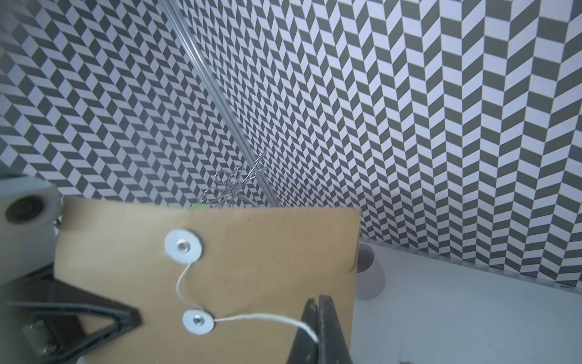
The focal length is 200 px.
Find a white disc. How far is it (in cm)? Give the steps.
Location: (182, 244)
Opposite edges: (165, 238), (200, 254)
Size in pixels = √((200 − 165)² + (254 − 238)²) = 38 px
Physical size ≈ 2.7 cm
Distance from the camera = focal length × physical size / size in pixels = 200 × 2.7 / 38 = 14.2 cm
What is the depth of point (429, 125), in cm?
36.4
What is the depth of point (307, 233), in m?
0.135
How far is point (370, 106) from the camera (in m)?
0.411
